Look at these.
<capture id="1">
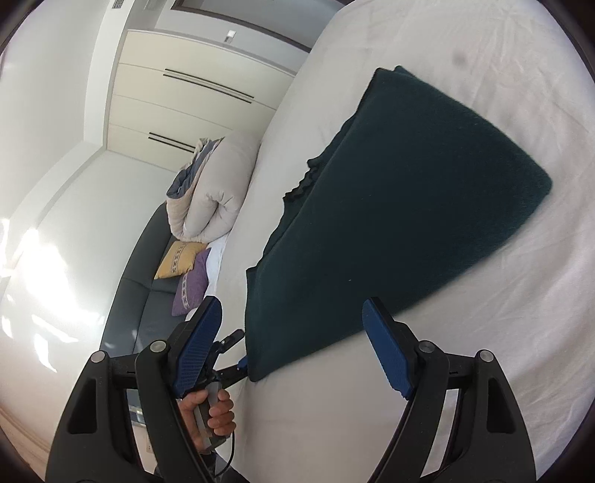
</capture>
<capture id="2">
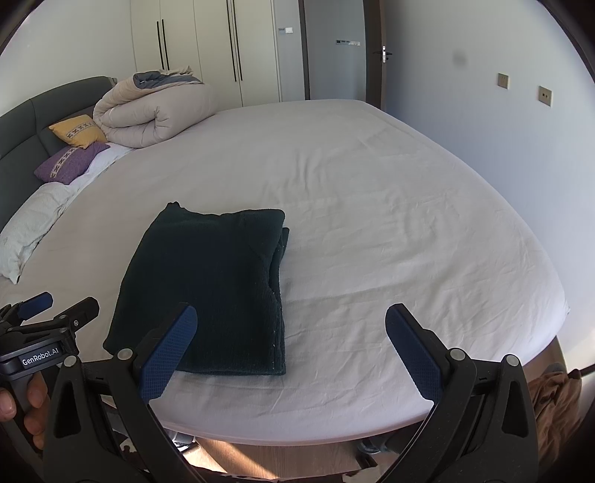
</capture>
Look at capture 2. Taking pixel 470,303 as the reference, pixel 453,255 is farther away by 6 cm.
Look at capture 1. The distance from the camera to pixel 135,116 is 202 cm.
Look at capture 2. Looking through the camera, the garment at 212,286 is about 26 cm away.
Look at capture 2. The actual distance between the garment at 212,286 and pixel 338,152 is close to 49 cm.
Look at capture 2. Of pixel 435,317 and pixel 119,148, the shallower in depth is pixel 435,317.
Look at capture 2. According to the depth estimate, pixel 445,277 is 26 cm from the camera.
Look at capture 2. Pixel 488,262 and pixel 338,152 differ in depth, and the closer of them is pixel 488,262.
